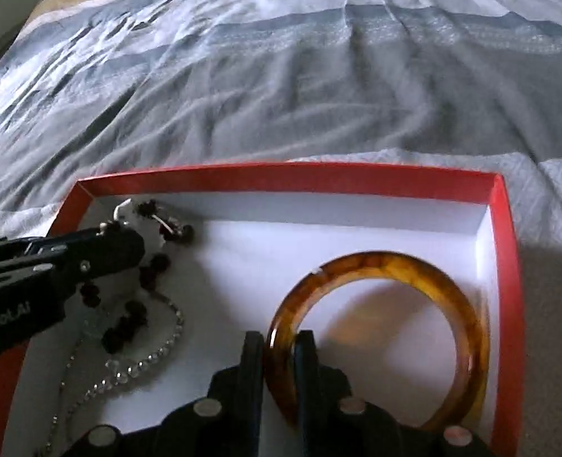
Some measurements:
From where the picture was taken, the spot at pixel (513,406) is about 2.7 inches away.
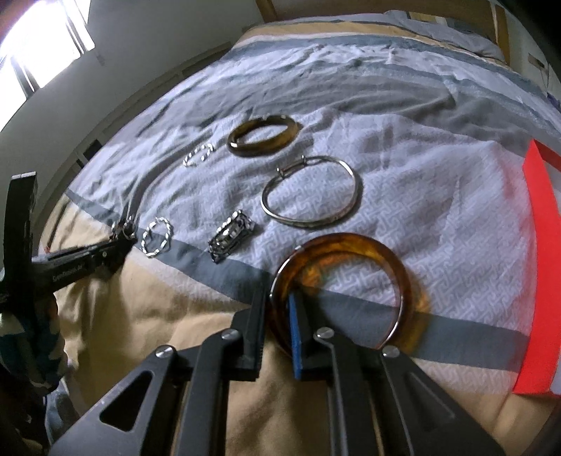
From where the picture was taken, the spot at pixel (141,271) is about 6.0 inches away.
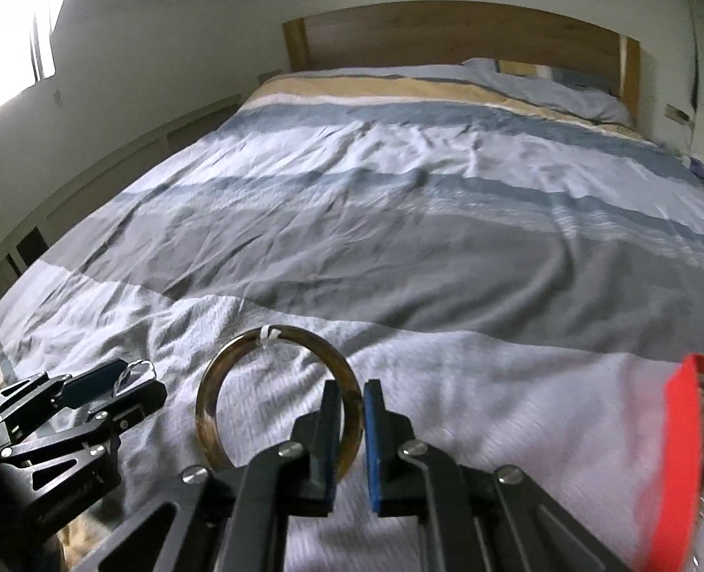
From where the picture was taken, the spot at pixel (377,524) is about 4.4 inches away.
